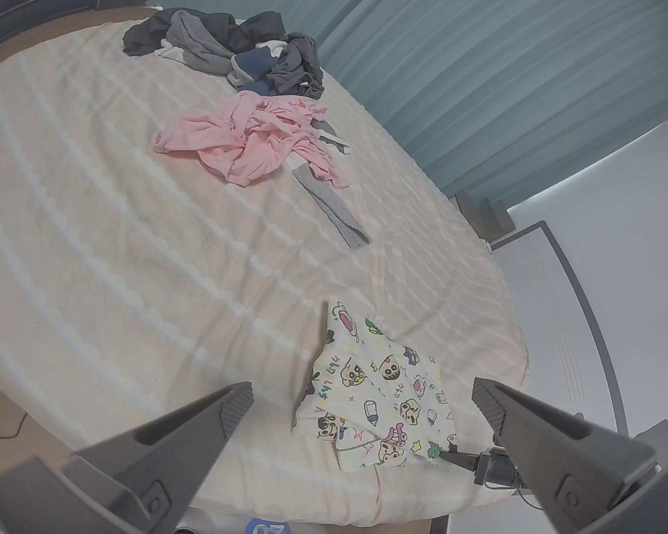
depth from camera for the surface at (355, 275)
Report lengths in cm.
48.5 cm.
The surface at (575, 224) and the surface at (355, 275): distance? Report lengths in cm.
152.0 cm.
What's the range from the camera to the surface at (191, 153)? Report lengths in cm.
35.5 cm.
Quick sanity check: the surface at (407, 418) more than 20 cm out from the camera?
Yes.
what depth is the surface at (327, 429) at
Report lengths in cm.
28.7 cm.
Which object lies further away from the lens, the surface at (575, 224) or the surface at (510, 188)?
The surface at (510, 188).
Is the surface at (329, 481) more than 55 cm from where the picture was taken?
No.
I need the actual distance from the surface at (407, 418) to the surface at (329, 481), not the on-screen one. Report lengths in cm.
16.3 cm.
